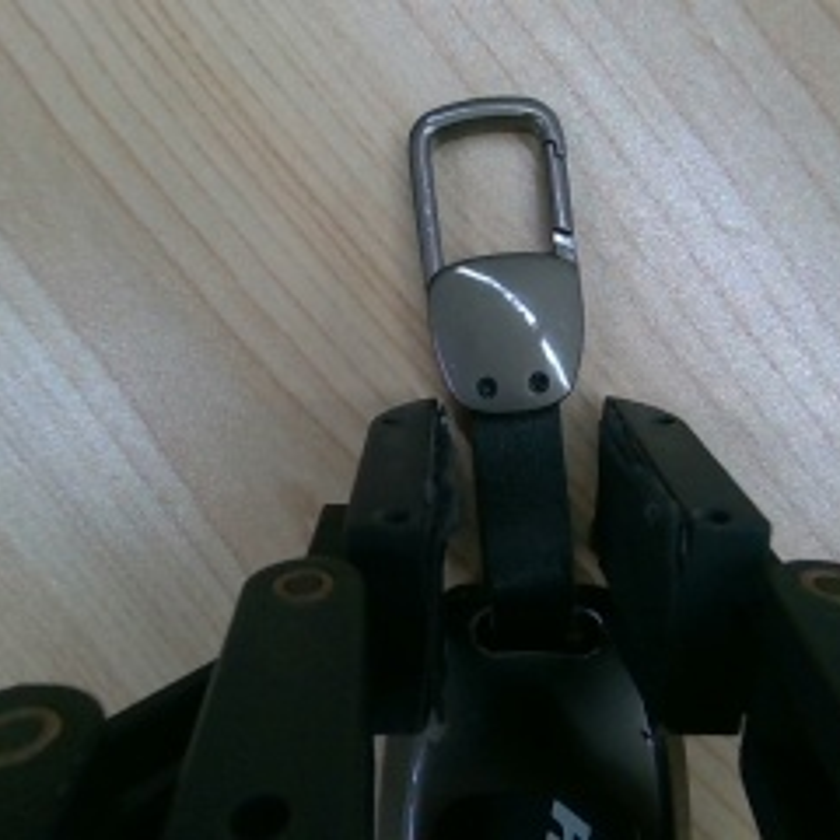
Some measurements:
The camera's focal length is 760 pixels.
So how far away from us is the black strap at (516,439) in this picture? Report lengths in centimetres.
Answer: Around 9.8 centimetres.
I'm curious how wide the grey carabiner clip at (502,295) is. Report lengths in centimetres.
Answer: Around 2.0 centimetres.
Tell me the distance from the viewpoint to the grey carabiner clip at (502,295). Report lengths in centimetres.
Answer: Around 10.0 centimetres.
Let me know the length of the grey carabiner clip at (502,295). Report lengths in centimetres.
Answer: Around 4.2 centimetres.
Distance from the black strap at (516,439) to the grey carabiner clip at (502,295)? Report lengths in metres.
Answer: Around 0.019 metres.
